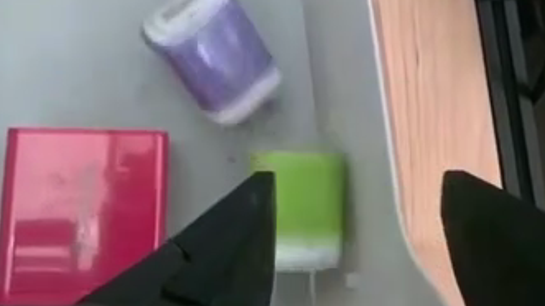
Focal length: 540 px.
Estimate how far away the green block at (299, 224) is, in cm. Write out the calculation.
Real size ≈ 3.7 cm
Endpoints: (299, 152), (299, 270)
Apparent size = 270 - 152 = 118 px
Distance = focal length * real size / apparent size = 540 * 3.7 / 118 = 16.9 cm
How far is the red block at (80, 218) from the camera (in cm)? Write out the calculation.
Real size ≈ 4.4 cm
Endpoints: (0, 217), (163, 220)
Apparent size = sqrt((163 - 0)^2 + (220 - 217)^2) = 163 px
Distance = focal length * real size / apparent size = 540 * 4.4 / 163 = 14.6 cm
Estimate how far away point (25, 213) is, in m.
0.149
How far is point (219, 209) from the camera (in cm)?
8.6
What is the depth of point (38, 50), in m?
0.181
